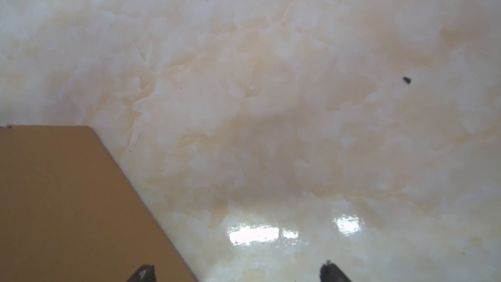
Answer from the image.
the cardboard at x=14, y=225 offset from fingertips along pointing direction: 16 millimetres
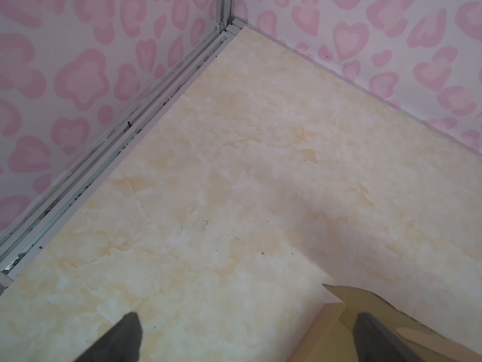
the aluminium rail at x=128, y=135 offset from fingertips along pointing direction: 339 millimetres
